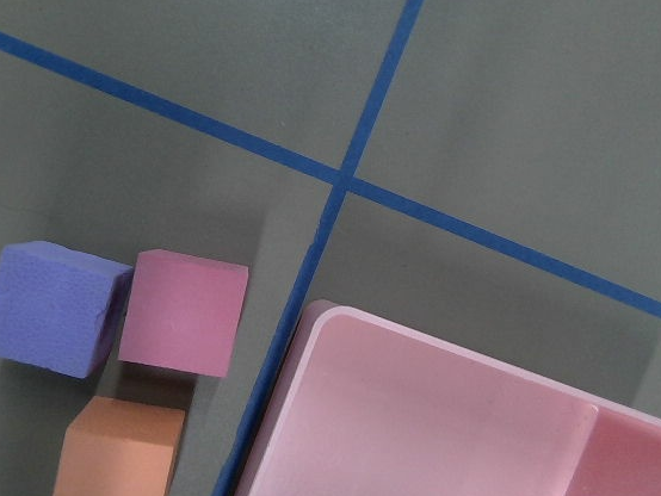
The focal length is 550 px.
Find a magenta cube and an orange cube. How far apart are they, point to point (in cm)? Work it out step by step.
Magenta cube: pixel (187, 298), depth ≈ 29.7 cm
Orange cube: pixel (121, 442), depth ≈ 30.2 cm
Offset in the image plane ≈ 8.8 cm
Depth offset = 30.2 − 29.7 = 0.5 cm
Straight-line distance = √(offset in the image plane² + depth offset²) = √(8.8² + 0.5²) = 8.8 cm
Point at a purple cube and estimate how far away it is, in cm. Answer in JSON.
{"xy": [57, 302], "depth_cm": 29.1}
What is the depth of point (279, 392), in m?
0.312
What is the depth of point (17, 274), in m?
0.288
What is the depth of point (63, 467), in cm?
30.0
